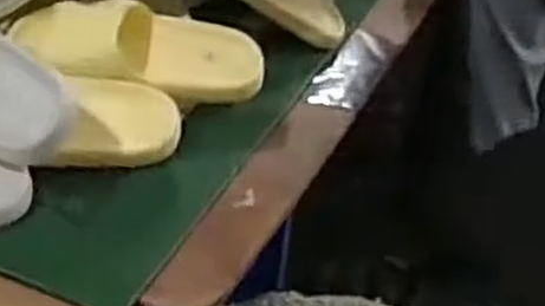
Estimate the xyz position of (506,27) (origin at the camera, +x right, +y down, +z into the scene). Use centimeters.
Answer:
(35.3, -18.8, 138.0)

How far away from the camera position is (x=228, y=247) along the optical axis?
742mm

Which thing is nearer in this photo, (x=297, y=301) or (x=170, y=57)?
(x=297, y=301)

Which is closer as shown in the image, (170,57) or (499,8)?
(170,57)

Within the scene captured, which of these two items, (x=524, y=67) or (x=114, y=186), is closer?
(x=114, y=186)

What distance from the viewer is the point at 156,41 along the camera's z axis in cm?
90.5

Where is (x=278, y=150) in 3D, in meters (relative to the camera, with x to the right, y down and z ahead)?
(0.005, -0.002, 0.867)

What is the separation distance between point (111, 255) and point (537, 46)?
91.5cm

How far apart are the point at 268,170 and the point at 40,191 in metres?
0.22

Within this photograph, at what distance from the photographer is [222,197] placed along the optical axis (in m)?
0.80

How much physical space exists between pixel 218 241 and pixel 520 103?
2.734ft

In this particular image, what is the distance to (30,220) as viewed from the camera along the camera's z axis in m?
0.73

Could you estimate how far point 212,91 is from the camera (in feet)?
2.87

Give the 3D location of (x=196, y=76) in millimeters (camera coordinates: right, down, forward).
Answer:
(-77, -77, 884)

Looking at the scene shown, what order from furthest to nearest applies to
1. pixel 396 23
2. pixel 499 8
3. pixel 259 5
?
pixel 499 8, pixel 396 23, pixel 259 5

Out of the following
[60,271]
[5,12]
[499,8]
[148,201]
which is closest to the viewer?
[60,271]

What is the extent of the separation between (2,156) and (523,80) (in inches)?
36.33

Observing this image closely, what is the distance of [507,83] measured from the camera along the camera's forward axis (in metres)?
1.42

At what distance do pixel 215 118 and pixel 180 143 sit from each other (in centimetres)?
6.9

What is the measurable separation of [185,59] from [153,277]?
280 mm

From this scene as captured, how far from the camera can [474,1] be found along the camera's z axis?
1.38m

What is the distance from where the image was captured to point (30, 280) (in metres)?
0.68

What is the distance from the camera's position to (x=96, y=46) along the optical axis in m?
0.82
